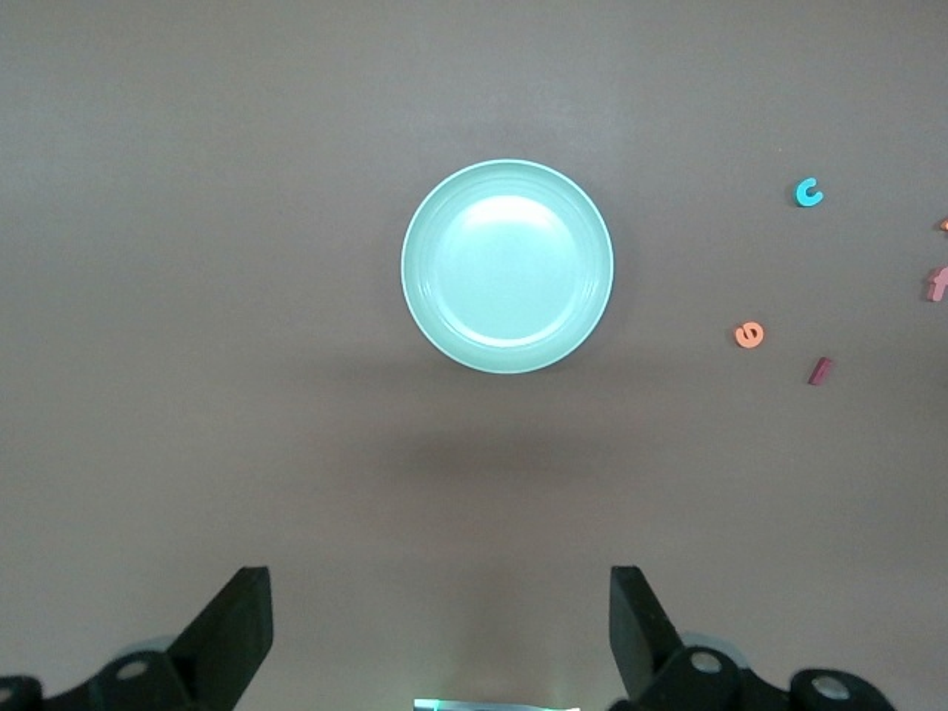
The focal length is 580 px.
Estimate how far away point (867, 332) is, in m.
0.56
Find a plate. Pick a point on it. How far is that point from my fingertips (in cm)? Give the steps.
Where the fingertips would meet: at (442, 579), depth ~ 16.4 cm
Plate: at (508, 248), depth ~ 55.0 cm
Ahead = object depth - fingertip depth = 55.0 - 16.4 = 38.6 cm
Right of the fingertips ~ 3.9 cm
Down from the fingertips ~ -17.1 cm
Distance = sqrt(ahead**2 + right**2 + down**2) = sqrt(38.6**2 + 3.9**2 + (-17.1)**2) = 42.4 cm
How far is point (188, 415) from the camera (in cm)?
60.2
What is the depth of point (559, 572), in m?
0.62
